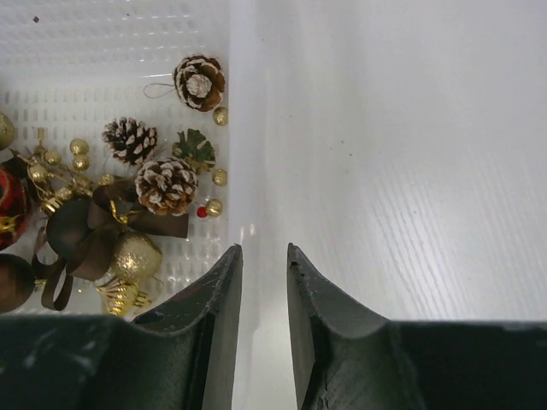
Suppose a camera move to centre the gold ball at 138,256 is too large. Which side of centre will the gold ball end up on, right or left?
right
If a detector's box for the gold ball landed squarely on the red bauble at 14,198, is the box displaced to the left or right of where it belongs?
left
Would the red bauble at 14,198 appear on the right or left if this photo were shown unmirrored?
left
From the camera's view, if a tape measure were pulled out from the dark brown bauble at 67,230 to reach the gripper, which way would it extend, right or left?
right
